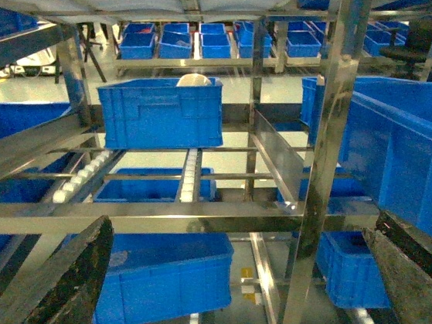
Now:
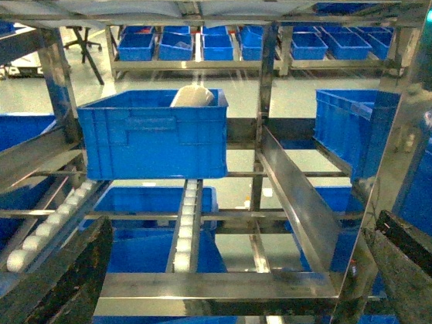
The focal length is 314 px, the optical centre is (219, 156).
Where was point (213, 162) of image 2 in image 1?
[211, 133]
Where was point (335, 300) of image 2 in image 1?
[300, 217]
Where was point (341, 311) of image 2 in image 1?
[306, 227]
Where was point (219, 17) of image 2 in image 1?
[215, 12]
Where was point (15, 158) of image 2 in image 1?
[41, 134]
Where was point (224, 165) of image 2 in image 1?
[220, 136]
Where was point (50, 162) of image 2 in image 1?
[69, 141]
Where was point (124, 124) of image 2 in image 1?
[136, 100]
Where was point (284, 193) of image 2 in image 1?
[271, 161]
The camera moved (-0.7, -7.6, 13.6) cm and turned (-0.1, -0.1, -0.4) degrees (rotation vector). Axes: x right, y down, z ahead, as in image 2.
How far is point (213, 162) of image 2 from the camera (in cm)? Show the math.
In image 1: (211, 133)
Lens distortion: small
Corrected for the turn = (211, 133) rotated by (0.1, 0.1, 0.4) degrees = (212, 132)
Shift in y = 132 - 162 = -30 px
Pixels from centre = 132 - 156 = -24 px
Depth = (focal length * move down - pixels from centre * move ahead) / shift = (314 * (-7.6) - (-24) * 13.6) / (-30) = (-2386.4 - (-326.4)) / (-30) = -2060 / (-30) = 68.7 cm
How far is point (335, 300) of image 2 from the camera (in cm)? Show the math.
In image 1: (300, 217)
Lens distortion: small
Corrected for the turn = (300, 217) rotated by (0.1, 0.1, 0.4) degrees = (300, 217)
Shift in y = 217 - 300 = -83 px
Pixels from centre = 217 - 156 = 61 px
Depth = (focal length * move down - pixels from centre * move ahead) / shift = (314 * (-7.6) - 61 * 13.6) / (-83) = (-2386.4 - 829.6) / (-83) = -3216 / (-83) = 38.7 cm
